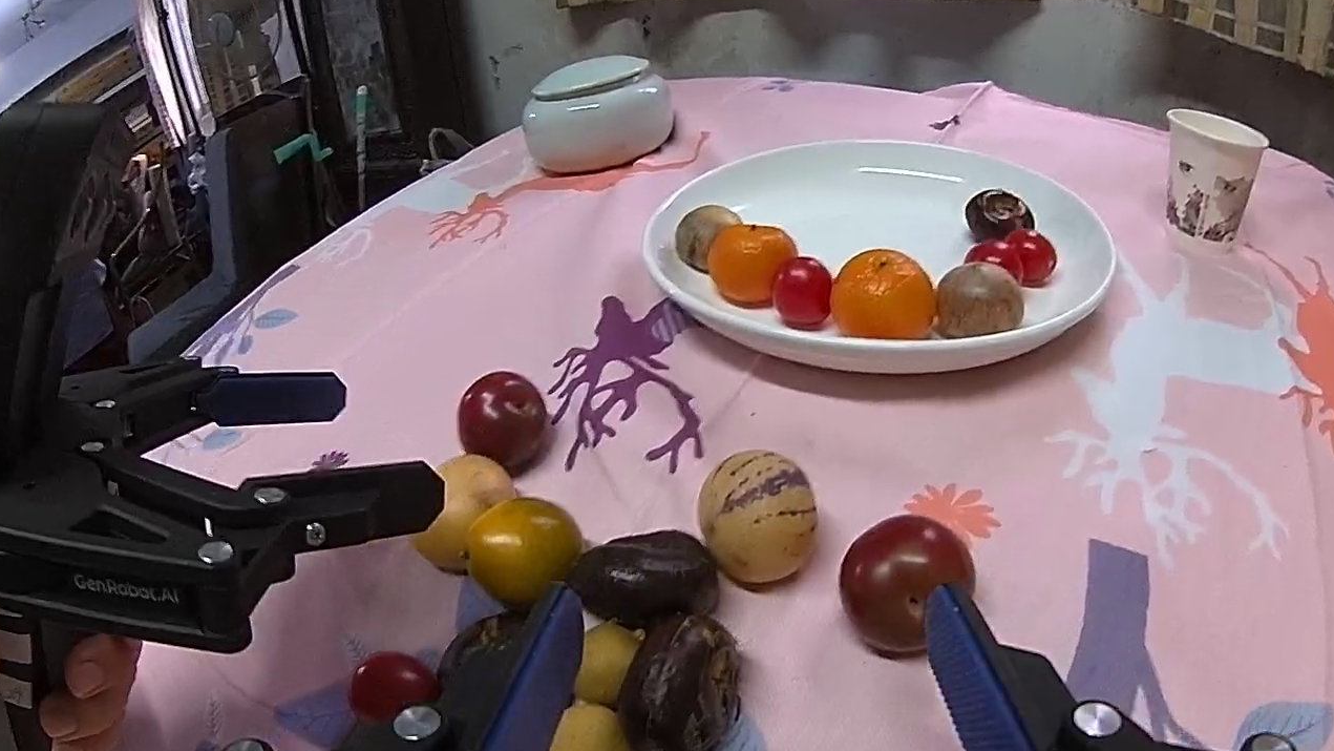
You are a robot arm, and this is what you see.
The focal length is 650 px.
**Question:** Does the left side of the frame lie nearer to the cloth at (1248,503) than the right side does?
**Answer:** no

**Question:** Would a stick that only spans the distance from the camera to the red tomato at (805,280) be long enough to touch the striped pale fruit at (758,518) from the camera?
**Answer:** yes

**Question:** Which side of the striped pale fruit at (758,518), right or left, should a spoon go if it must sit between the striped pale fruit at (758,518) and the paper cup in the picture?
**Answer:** right

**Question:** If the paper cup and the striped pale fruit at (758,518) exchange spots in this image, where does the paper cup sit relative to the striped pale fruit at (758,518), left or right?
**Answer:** left

